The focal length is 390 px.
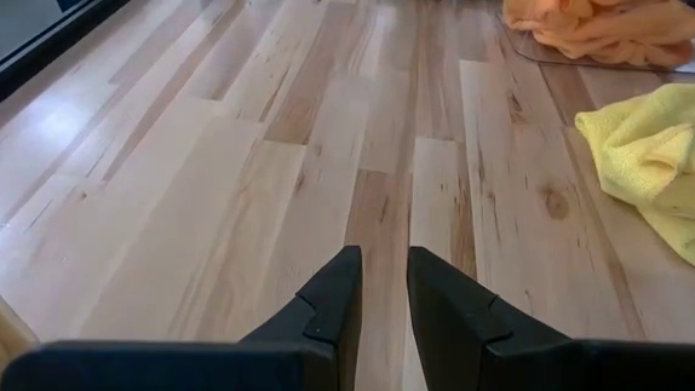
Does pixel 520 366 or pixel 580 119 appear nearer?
pixel 520 366

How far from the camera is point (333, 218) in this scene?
0.277m

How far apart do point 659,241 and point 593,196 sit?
0.052 meters

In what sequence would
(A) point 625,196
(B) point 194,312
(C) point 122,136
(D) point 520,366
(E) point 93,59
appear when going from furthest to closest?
(E) point 93,59, (C) point 122,136, (A) point 625,196, (B) point 194,312, (D) point 520,366

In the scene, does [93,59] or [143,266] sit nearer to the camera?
[143,266]

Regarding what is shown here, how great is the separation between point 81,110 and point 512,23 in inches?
18.61

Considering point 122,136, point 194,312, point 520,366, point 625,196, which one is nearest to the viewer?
point 520,366

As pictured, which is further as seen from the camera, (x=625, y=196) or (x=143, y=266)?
(x=625, y=196)

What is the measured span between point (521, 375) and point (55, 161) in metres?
0.356

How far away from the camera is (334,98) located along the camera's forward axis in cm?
37.3

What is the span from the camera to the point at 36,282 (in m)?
0.234

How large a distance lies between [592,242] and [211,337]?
0.849 ft

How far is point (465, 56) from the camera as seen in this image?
0.439 m

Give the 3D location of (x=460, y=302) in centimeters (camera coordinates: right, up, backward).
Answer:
(2.1, -2.0, -7.2)

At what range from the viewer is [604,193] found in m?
0.305

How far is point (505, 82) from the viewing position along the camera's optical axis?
15.97 inches

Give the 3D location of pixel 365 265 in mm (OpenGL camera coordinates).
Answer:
(11, -45, -252)

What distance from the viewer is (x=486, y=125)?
0.357 metres

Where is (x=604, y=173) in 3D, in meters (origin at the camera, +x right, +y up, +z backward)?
(0.189, 0.016, -0.283)

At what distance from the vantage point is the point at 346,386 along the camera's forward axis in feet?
0.211

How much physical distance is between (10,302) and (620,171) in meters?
0.379

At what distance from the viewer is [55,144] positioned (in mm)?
314
